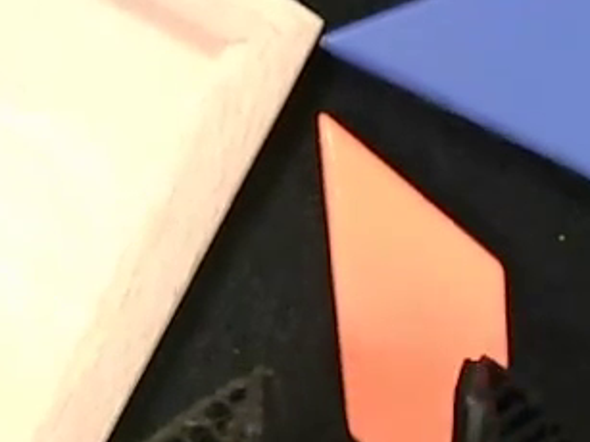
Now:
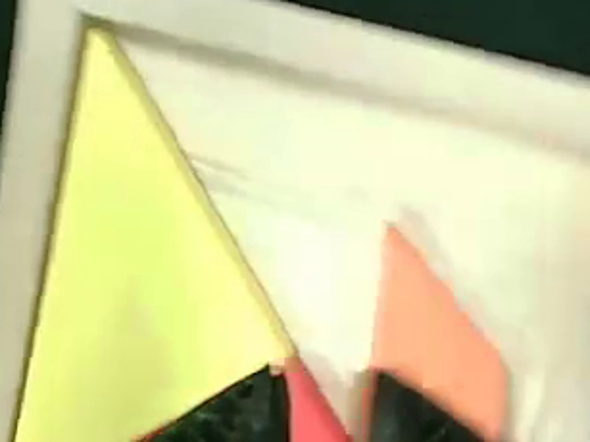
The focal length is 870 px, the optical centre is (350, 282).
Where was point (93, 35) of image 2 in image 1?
out of view
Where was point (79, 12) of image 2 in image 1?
out of view
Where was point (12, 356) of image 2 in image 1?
out of view
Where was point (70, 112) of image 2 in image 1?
out of view
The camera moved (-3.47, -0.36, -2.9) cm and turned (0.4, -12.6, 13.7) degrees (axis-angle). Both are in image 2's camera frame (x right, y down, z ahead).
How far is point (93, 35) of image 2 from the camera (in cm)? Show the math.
Same point in image 1: out of view, so can't triangulate
Depth by eye ≈ 16.2 cm
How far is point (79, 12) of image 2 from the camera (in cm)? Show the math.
Same point in image 1: out of view, so can't triangulate
Depth by eye ≈ 16.0 cm
